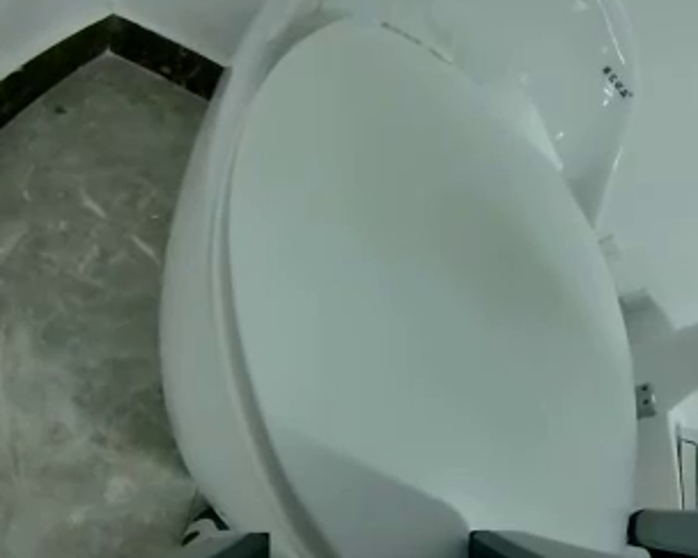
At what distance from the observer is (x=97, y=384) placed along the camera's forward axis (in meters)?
0.416

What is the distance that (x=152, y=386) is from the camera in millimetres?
459

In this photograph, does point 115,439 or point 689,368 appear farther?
point 689,368

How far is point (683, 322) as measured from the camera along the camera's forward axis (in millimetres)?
891

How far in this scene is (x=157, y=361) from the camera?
48.0 cm

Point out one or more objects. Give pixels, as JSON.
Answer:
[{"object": "lid", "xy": [425, 313]}]

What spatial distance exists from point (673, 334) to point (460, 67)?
0.958 metres

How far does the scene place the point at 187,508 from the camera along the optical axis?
0.397 meters

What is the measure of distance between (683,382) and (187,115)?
1364 millimetres

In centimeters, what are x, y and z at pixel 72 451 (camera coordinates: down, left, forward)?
(20.1, 37.1, 35.4)

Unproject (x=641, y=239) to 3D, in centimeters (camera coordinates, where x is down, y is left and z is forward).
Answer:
(-14.6, -76.2, 76.1)

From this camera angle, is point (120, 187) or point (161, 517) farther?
point (120, 187)

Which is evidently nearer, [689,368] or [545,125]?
[545,125]

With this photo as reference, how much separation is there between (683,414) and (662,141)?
69.7 cm

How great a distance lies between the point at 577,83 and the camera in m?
0.351

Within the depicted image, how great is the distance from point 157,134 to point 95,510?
0.679 m

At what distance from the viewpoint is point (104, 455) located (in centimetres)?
37.4

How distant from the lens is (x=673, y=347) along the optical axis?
2.371 feet
